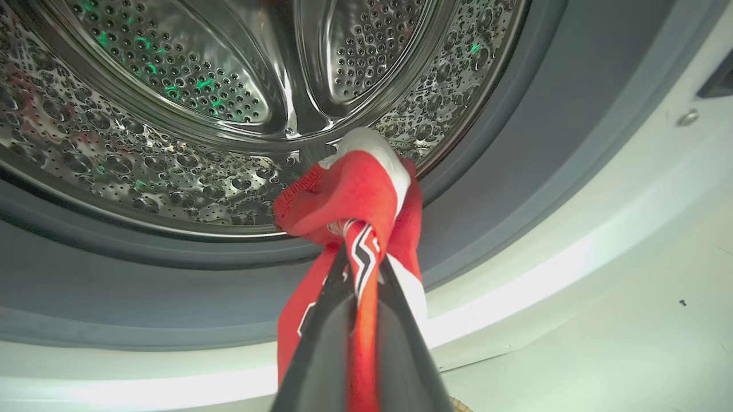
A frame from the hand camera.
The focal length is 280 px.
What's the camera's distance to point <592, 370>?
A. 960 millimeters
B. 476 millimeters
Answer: B. 476 millimeters
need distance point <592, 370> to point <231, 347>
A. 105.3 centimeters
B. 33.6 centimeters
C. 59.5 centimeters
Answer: C. 59.5 centimeters
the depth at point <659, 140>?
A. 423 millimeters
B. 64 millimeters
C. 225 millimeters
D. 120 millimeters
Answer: D. 120 millimeters
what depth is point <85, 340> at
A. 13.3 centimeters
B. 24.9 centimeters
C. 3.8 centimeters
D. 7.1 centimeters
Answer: A. 13.3 centimeters
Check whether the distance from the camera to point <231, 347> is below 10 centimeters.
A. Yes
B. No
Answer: B. No
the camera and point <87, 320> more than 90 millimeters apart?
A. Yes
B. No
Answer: A. Yes
